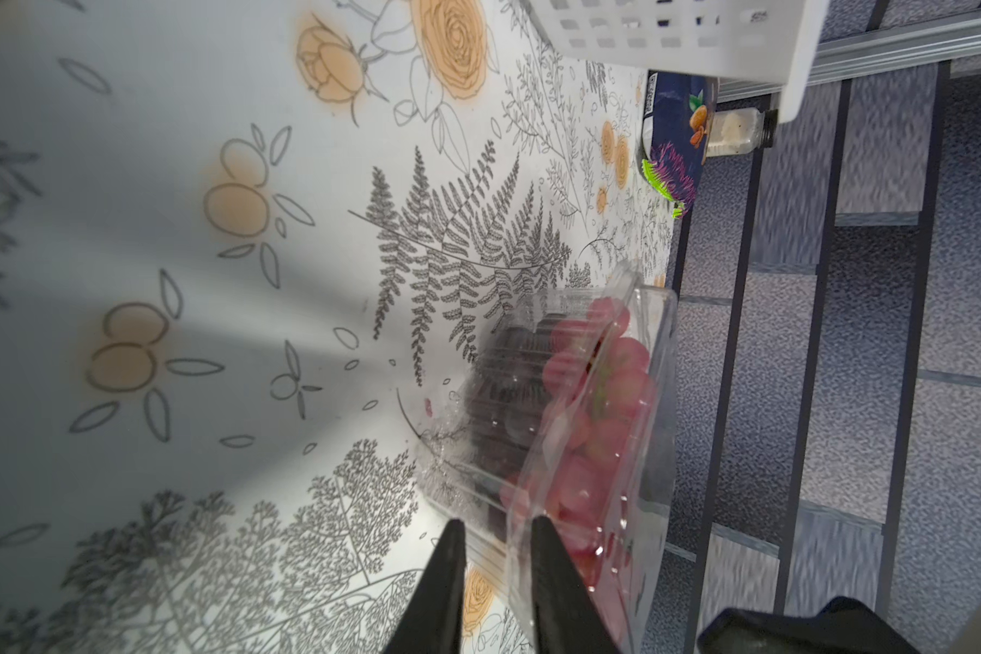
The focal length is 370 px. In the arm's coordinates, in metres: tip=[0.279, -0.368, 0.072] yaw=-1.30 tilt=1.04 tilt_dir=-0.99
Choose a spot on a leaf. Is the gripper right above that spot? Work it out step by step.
Leaf: at (391, 30)
Spot straight below the gripper: (363, 471)
Offset right in the image ≈ 0.020 m
Offset up in the image ≈ 0.128 m
Image right, in the arm's axes = (cos(yaw), sin(yaw)) = (cos(-1.30), sin(-1.30)) = (0.267, -0.964)
Image up, in the arm's axes = (-sin(yaw), cos(yaw)) = (0.964, 0.267)
Move = offset right * image right + offset up * image up = 0.020 * (0.267, -0.964) + 0.128 * (0.964, 0.267) = (0.129, 0.015) m
Goal = tip + move = (0.279, -0.368) + (0.129, 0.015) = (0.408, -0.353) m
Distance to move = sqrt(0.129^2 + 0.015^2) = 0.130 m
Lined up (within 0.02 m)? 0.130 >= 0.02, so no
